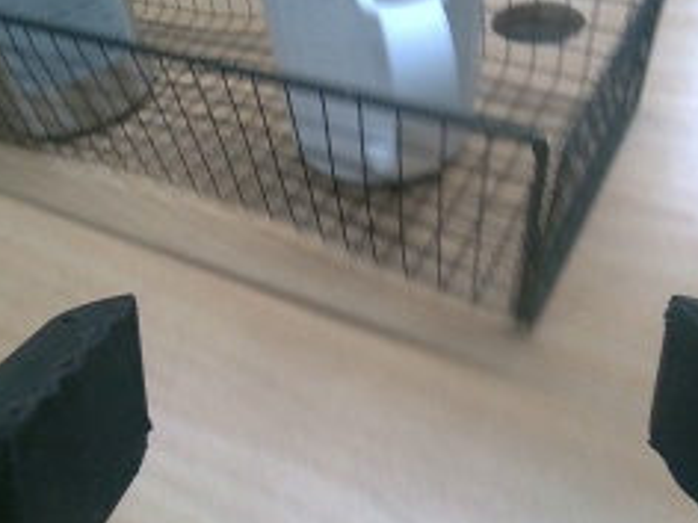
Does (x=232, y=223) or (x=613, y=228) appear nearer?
(x=613, y=228)

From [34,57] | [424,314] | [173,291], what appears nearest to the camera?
[424,314]

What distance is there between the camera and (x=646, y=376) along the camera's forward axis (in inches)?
7.96

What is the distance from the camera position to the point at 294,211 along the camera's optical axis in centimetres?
27.3

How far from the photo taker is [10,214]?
294 millimetres

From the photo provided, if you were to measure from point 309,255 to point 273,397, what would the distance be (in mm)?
64

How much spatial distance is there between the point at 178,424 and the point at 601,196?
0.601 ft

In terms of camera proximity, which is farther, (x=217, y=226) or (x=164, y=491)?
(x=217, y=226)

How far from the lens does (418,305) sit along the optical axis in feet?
0.759

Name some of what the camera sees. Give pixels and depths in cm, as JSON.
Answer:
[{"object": "basket", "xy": [542, 217], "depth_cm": 18.4}]

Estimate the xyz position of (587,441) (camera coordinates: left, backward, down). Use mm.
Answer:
(-71, -190, 54)

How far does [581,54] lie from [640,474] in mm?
228

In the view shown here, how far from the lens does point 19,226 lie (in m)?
0.287

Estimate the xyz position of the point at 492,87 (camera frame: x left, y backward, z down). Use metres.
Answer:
(-0.071, -0.323, -0.086)

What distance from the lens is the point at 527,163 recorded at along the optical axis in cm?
27.8

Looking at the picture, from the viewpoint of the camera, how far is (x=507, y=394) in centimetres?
20.3

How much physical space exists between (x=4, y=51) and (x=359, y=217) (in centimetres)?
17.9

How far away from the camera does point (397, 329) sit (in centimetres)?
22.5
